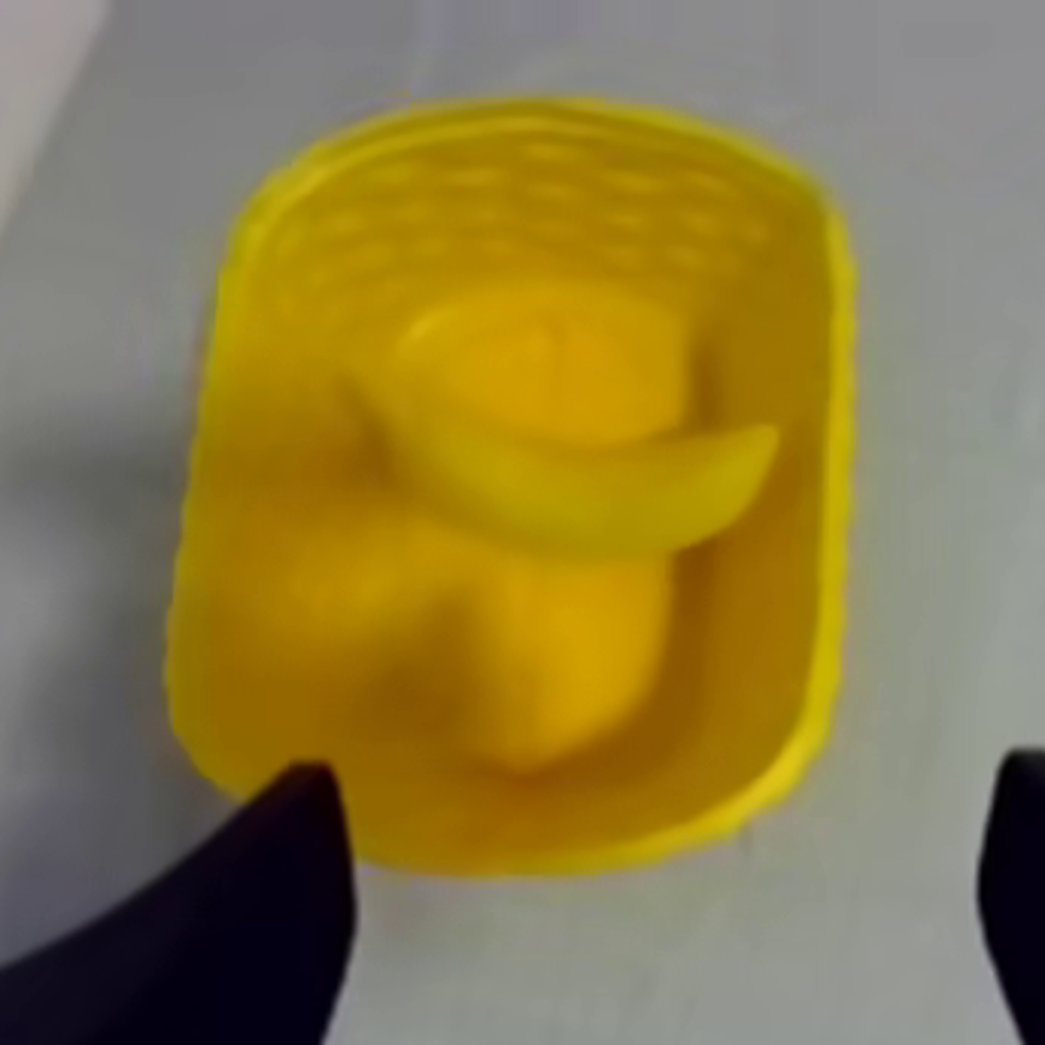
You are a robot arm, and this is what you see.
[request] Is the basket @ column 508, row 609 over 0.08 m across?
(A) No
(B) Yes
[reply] (B)
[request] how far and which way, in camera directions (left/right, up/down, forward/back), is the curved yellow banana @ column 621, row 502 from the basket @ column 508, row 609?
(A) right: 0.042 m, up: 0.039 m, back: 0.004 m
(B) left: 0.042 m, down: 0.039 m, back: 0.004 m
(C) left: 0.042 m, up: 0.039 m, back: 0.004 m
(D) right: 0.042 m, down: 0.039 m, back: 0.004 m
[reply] (A)
